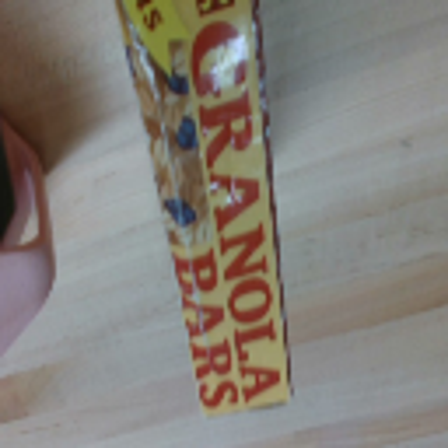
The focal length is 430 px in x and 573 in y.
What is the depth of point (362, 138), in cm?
25.5
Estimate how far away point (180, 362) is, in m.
0.32
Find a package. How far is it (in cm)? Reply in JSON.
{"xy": [197, 64], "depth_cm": 11.2}
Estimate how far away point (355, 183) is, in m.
0.27
